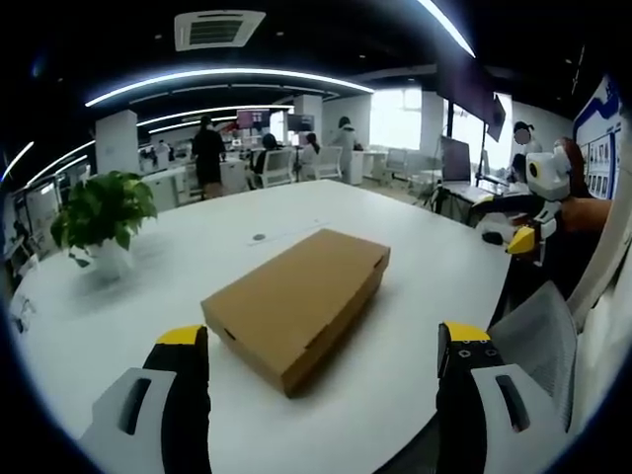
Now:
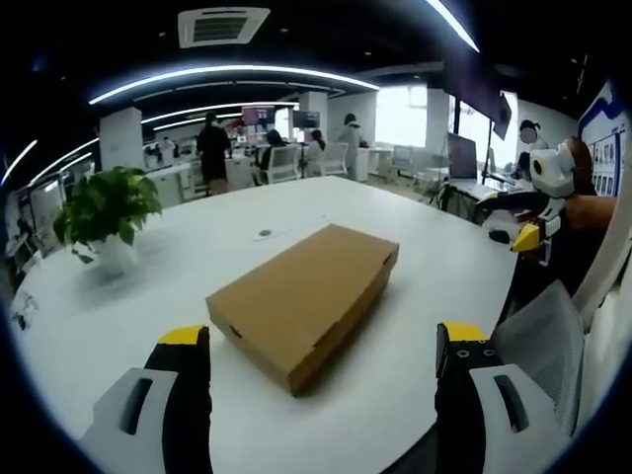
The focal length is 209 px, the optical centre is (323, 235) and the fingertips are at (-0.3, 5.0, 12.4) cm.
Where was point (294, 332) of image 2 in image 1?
[287, 334]
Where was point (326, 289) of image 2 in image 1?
[317, 293]
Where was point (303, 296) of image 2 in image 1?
[295, 300]
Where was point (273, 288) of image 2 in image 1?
[265, 292]
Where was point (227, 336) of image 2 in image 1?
[222, 338]
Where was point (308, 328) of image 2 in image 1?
[301, 330]
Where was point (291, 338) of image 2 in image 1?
[284, 340]
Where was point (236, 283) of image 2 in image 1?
[230, 288]
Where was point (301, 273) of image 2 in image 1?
[293, 277]
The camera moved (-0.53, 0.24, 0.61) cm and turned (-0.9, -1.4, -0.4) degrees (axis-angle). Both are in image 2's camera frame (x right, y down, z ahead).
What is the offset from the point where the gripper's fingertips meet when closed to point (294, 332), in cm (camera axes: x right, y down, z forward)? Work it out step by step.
In image 1: (287, 334)
Lens distortion: small
With the camera's turn undone = (287, 334) rotated by (0.9, 1.4, 0.4) degrees = (292, 329)
Disparity in y = 329 - 332 = -3 px, too small to triangulate
Depth by eye ≈ 20.3 cm
Right of the camera ≈ -3.1 cm
Down from the camera ≈ 10.3 cm
Offset = (right, down, depth) - fingertips = (-3.1, 10.3, 20.3) - (-0.3, 5.0, 12.4) = (-2.8, 5.3, 7.9) cm
Is that point where the fingertips would close? no
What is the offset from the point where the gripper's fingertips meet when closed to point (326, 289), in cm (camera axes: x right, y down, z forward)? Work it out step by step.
In image 1: (317, 293)
Lens distortion: small
With the camera's turn undone = (317, 293) rotated by (0.9, 1.4, 0.4) degrees = (322, 289)
Disparity in x = 322 - 326 = -4 px, too small to triangulate
Depth by eye ≈ 26.6 cm
Right of the camera ≈ 0.3 cm
Down from the camera ≈ 7.1 cm
Offset = (right, down, depth) - fingertips = (0.3, 7.1, 26.6) - (-0.3, 5.0, 12.4) = (0.6, 2.1, 14.2) cm
Is that point where the fingertips would close? no
